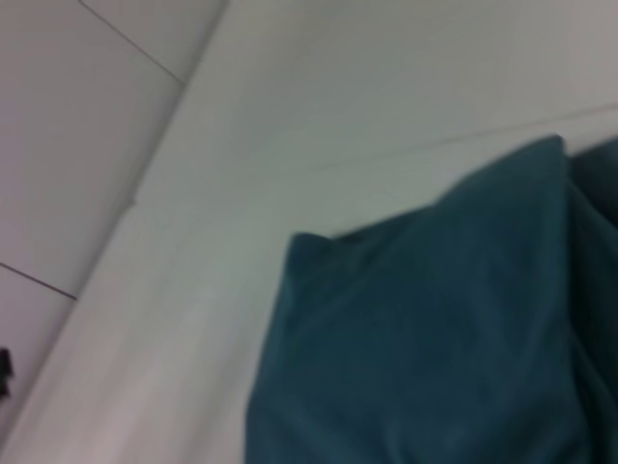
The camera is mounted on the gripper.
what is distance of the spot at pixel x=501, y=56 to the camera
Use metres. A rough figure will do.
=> About 0.48 metres.
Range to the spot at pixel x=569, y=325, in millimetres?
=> About 307 millimetres.
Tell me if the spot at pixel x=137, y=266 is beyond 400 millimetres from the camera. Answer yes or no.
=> Yes.
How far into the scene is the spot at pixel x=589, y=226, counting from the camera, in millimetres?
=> About 328 millimetres.
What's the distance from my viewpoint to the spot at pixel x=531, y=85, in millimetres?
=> About 436 millimetres.
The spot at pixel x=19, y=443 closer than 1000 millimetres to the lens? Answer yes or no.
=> Yes.
